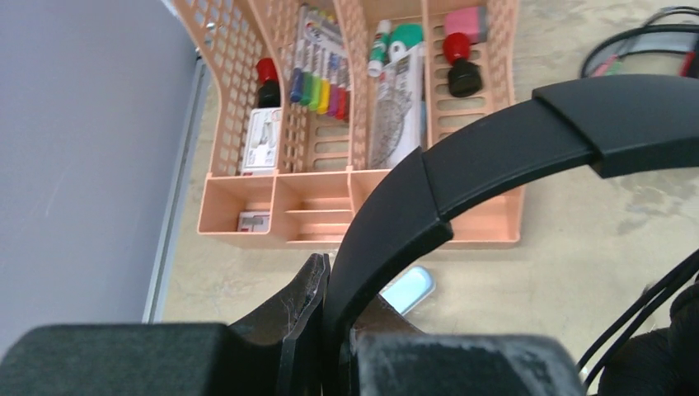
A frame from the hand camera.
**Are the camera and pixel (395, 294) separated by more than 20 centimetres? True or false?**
true

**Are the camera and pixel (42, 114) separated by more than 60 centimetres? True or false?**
false

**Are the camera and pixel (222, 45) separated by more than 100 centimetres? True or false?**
false

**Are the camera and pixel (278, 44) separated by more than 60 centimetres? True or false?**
false

